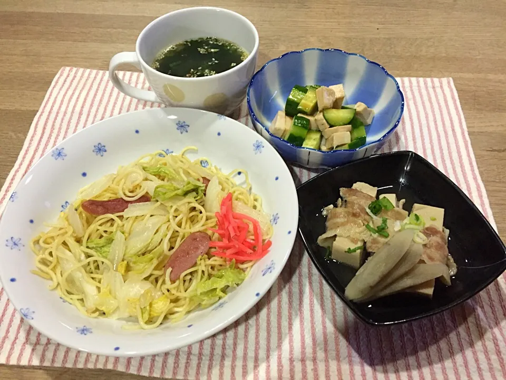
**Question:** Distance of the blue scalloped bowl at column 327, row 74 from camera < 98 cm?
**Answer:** yes

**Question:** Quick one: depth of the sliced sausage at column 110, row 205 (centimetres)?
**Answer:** 38.3 cm

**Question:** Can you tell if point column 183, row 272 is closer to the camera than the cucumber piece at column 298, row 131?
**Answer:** yes

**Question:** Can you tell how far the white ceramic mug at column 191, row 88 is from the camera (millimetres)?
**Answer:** 403 mm

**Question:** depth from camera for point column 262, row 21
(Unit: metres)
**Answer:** 0.615 m

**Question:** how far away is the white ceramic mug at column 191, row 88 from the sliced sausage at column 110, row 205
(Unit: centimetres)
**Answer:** 11.5 cm

